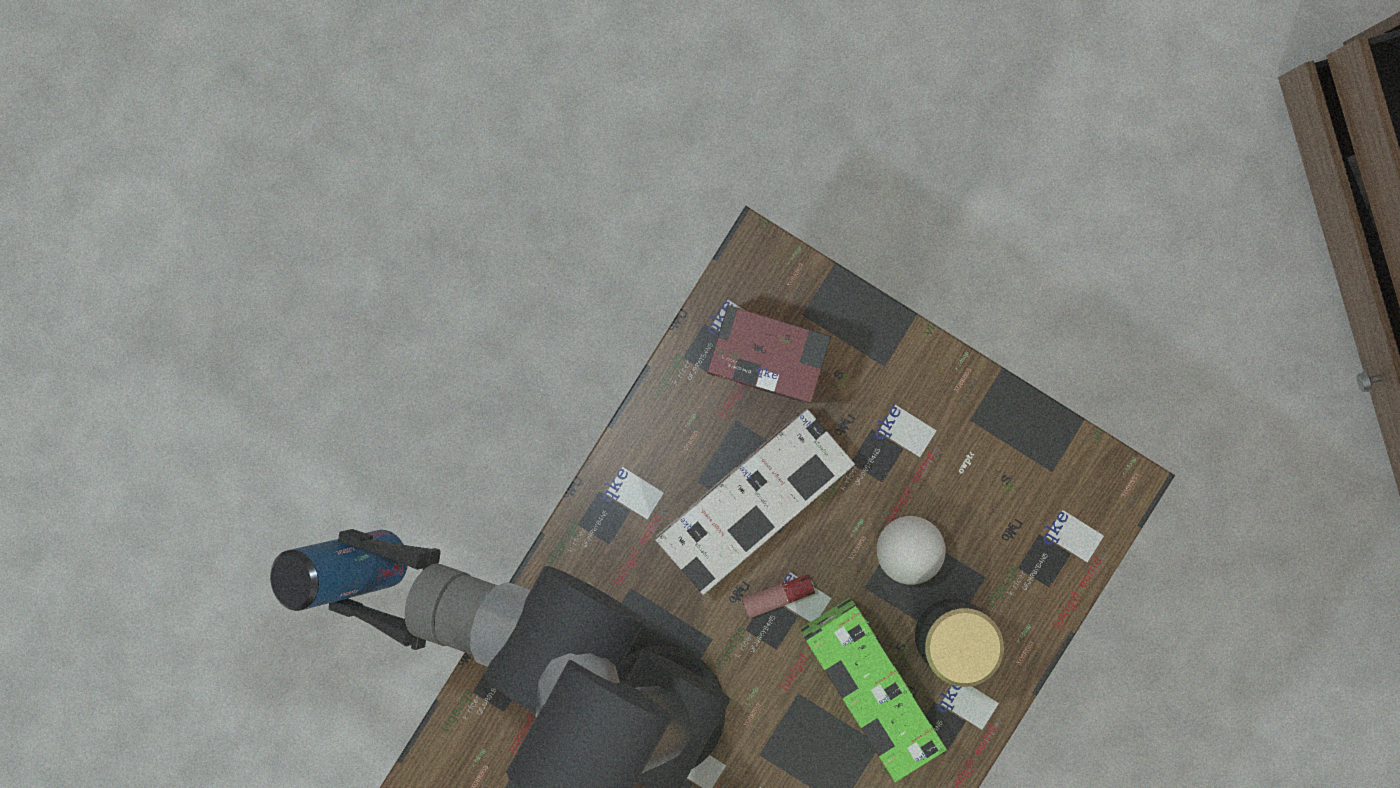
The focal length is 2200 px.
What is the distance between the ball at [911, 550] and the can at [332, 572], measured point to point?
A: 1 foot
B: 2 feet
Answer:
B
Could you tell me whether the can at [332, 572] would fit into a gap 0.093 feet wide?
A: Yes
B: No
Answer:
B
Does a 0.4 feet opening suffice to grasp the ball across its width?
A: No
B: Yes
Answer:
B
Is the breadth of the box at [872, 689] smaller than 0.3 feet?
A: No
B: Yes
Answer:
B
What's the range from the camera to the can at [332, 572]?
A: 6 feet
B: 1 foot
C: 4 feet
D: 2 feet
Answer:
A
